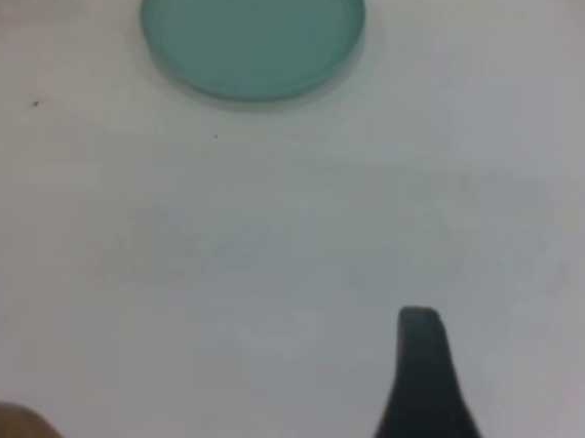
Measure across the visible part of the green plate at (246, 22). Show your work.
Physical size ≈ 20.1 cm
Edges: (142, 23), (363, 23)
Size in pixels = 363 - 142 = 221 px
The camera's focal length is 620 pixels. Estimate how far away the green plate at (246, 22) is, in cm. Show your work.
Depth = focal length · physical size / size in pixels = 620 · 20.1 / 221 = 56.4 cm
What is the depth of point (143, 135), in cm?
51.8
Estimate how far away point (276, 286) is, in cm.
45.2
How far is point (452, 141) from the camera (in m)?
0.522
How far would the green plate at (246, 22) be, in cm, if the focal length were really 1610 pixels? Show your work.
Depth = focal length · physical size / size in pixels = 1610 · 20.1 / 221 = 146.4 cm
